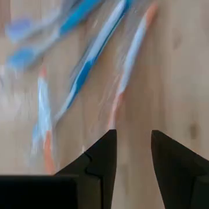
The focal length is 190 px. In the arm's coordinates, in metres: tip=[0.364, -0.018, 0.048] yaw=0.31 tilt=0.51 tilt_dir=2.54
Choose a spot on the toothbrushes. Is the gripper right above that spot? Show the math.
Toothbrushes: pixel (84, 72)
Spot straight below the gripper: (150, 128)
Offset right in the picture ≈ -0.064 m
Offset up in the picture ≈ 0.053 m
Picture right, in the arm's axes = (cos(yaw), sin(yaw)) = (cos(0.31), sin(0.31)) = (0.952, 0.305)
Picture up, in the arm's axes = (-sin(yaw), cos(yaw)) = (-0.305, 0.952)
Move = offset right × picture right + offset up × picture up = -0.064 × (0.952, 0.305) + 0.053 × (-0.305, 0.952) = (-0.077, 0.031) m
Goal = tip + move = (0.364, -0.018) + (-0.077, 0.031) = (0.287, 0.013) m
Distance to move = √((-0.077)² + 0.031²) = 0.083 m
Lined up (within 0.02 m)? 0.083 ≥ 0.02, so no
